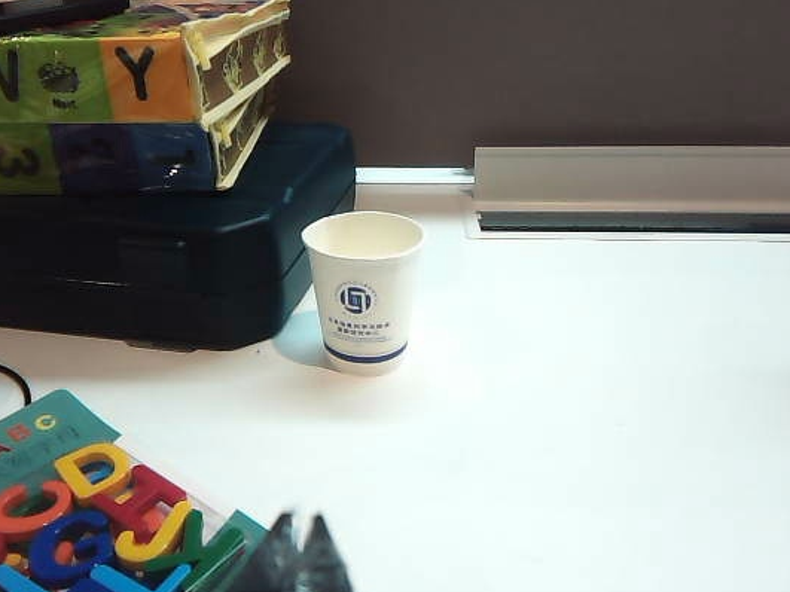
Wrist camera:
the colourful alphabet box @ (x=179, y=60) L-R distance from jaws: 0.10 m to the left
finger-to-cup gap: 0.31 m
the colourful alphabet box @ (x=179, y=60) distance along gripper axis: 0.35 m
